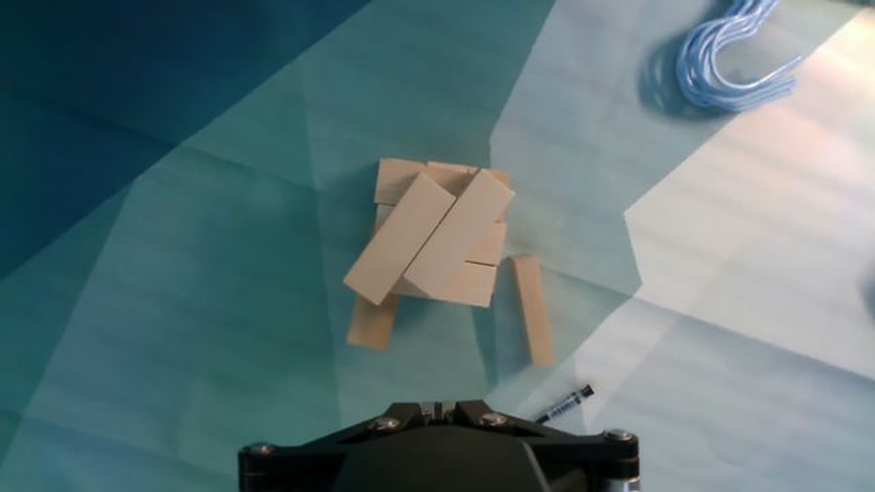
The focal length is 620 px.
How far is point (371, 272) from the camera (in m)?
0.345
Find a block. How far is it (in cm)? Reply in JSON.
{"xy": [524, 261], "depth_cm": 41.5}
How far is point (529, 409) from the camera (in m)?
0.454
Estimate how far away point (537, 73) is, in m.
0.419
